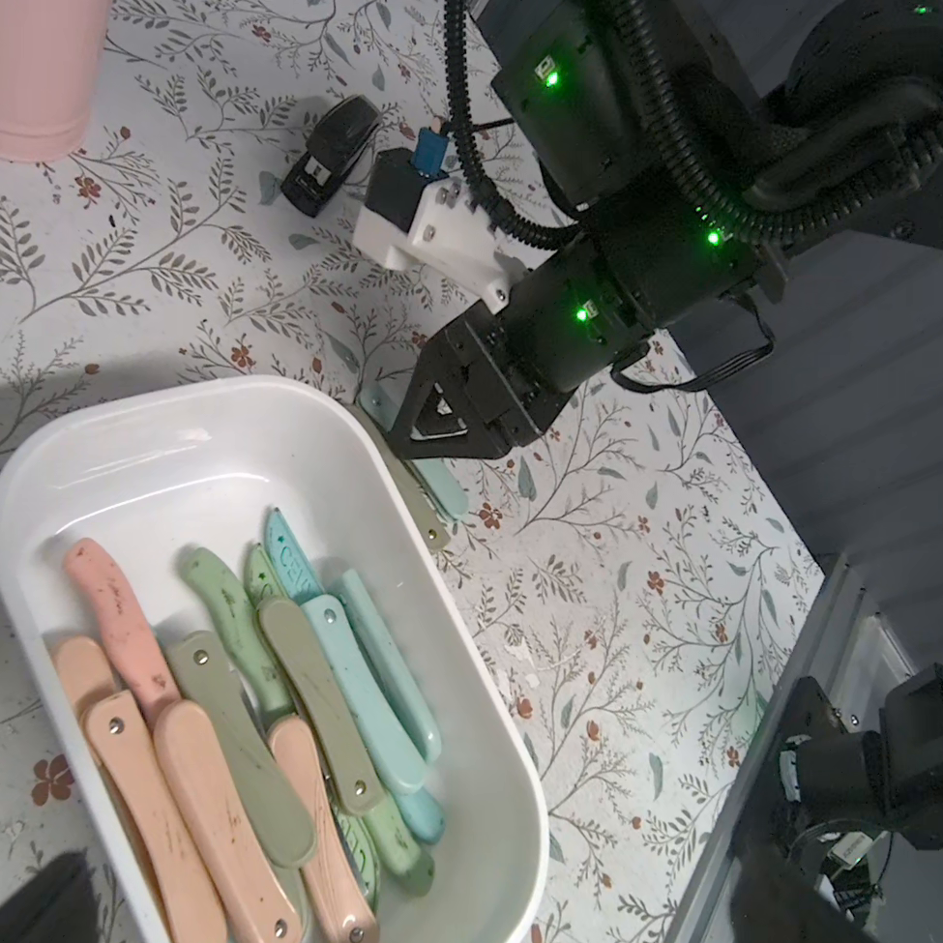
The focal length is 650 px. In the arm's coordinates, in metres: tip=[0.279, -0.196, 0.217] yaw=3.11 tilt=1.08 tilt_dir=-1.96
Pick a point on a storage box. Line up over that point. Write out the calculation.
Storage box: pixel (163, 472)
Going straight down, the gripper lands at: (163, 892)
Offset right in the picture ≈ -0.016 m
Offset up in the picture ≈ 0.160 m
Picture right, in the arm's axes = (cos(yaw), sin(yaw)) = (cos(3.11), sin(3.11)) = (-1.000, 0.032)
Picture up, in the arm's axes = (-sin(yaw), cos(yaw)) = (-0.032, -1.000)
Move = offset right · picture right + offset up · picture up = -0.016 · (-1.000, 0.032) + 0.160 · (-0.032, -1.000) = (0.011, -0.161) m
Target = tip + move = (0.279, -0.196) + (0.011, -0.161) = (0.290, -0.357) m
Distance to move = √(0.011² + (-0.161)²) = 0.161 m
Lined up already (within 0.02 m)? 0.161 ≥ 0.02, so no
